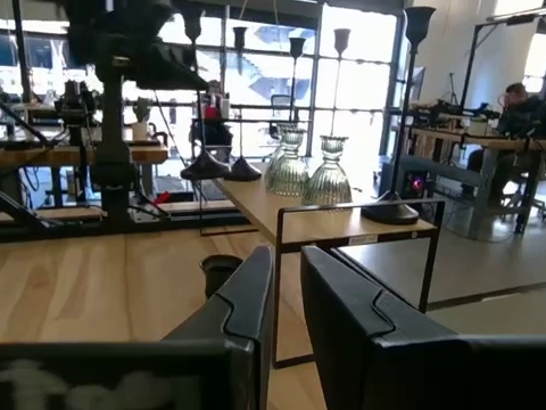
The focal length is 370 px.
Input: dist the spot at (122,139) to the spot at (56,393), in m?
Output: My estimate is 0.73 metres.
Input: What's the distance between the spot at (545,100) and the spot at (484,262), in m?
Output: About 1.66 metres, straight-line.
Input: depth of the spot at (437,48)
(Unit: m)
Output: 4.05 metres from the camera.
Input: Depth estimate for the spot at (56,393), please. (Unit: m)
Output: I'd estimate 0.03 metres.
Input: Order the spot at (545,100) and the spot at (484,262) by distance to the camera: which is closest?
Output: Closer: the spot at (484,262)
